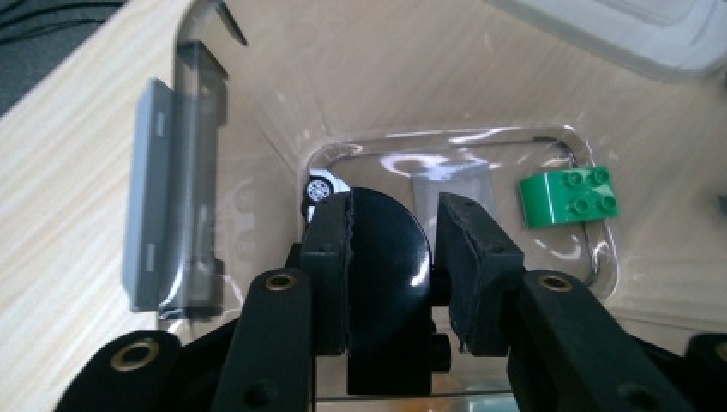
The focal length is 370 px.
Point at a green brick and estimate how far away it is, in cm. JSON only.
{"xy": [570, 196], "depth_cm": 22.1}
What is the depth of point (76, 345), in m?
0.23
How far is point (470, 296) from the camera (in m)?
0.08
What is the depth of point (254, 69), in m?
0.17
